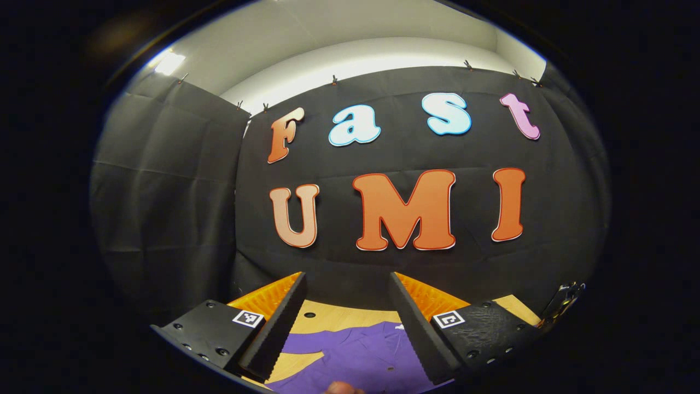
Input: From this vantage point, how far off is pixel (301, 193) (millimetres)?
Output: 825
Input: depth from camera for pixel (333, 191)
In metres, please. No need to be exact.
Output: 0.76
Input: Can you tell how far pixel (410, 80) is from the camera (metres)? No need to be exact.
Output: 0.66
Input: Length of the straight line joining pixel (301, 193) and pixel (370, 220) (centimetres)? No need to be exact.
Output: 37
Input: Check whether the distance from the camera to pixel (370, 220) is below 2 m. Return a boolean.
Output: True
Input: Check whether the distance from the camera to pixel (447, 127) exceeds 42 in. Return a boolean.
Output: False
